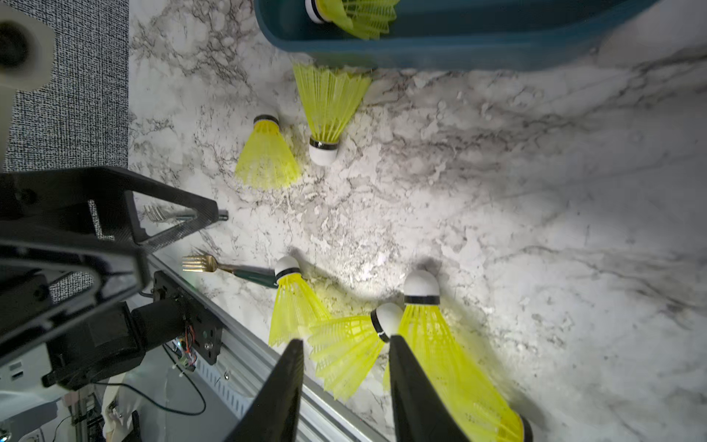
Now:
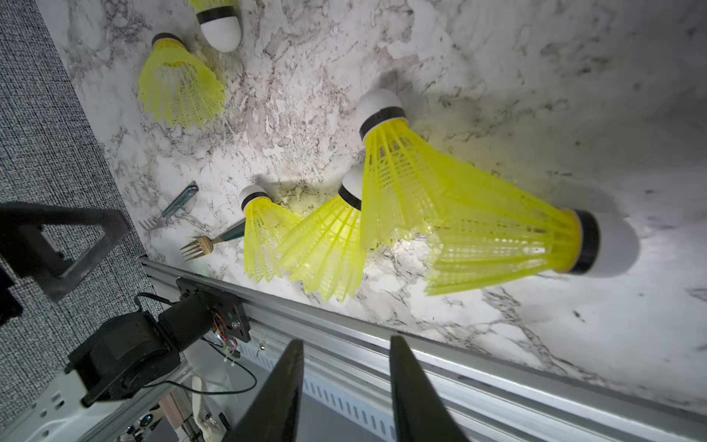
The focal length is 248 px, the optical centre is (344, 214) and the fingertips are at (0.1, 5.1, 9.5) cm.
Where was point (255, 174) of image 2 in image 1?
[294, 246]
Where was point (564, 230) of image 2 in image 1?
[511, 431]
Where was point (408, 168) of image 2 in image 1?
[436, 347]
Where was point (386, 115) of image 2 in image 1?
[430, 300]
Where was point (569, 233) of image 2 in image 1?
[514, 435]
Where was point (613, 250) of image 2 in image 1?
out of view
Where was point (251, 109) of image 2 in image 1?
[315, 204]
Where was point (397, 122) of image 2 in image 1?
[435, 308]
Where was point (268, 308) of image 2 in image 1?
[245, 343]
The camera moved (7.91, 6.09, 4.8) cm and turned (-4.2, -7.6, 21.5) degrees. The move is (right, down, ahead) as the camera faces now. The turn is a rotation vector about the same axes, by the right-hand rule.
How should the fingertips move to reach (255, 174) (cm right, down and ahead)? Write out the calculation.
Same point in image 1: (294, 246)
Lens distortion: small
Corrected for the turn = (294, 246) rotated by (4.2, 7.6, -21.5) degrees = (339, 237)
Disparity in x = 339 - 255 = 84 px
Pixels from centre = 339 - 344 = -5 px
Depth = (focal length * move right - pixels from centre * move ahead) / disparity = (248 * 7.91 - (-5) * 4.8) / 84 = (1961.68 - (-24)) / 84 = 1985.68 / 84 = 23.6 cm
Right of the camera ≈ -8.4 cm
Down from the camera ≈ -3.6 cm
From the fingertips = (right, down, depth) - fingertips = (-8.4, -3.6, 23.6) - (0.1, 5.1, 9.5) = (-8.5, -8.7, 14.1) cm
Between the fingers? no
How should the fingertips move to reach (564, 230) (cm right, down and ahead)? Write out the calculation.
Same point in image 1: (511, 431)
Lens distortion: small, but non-square pixels can throw off triangulation
Depth ≈ 9.6 cm
Right of the camera = (x - centre x) * depth / focal length = (564 - 344) * 9.6 / 248 = 8.5 cm
Down from the camera = (y - centre y) * depth / focal length = (230 - 214) * 9.6 / 248 = 0.6 cm
From the fingertips = (right, down, depth) - fingertips = (8.5, 0.6, 9.6) - (0.1, 5.1, 9.5) = (8.4, -4.5, 0.1) cm
Between the fingers? no
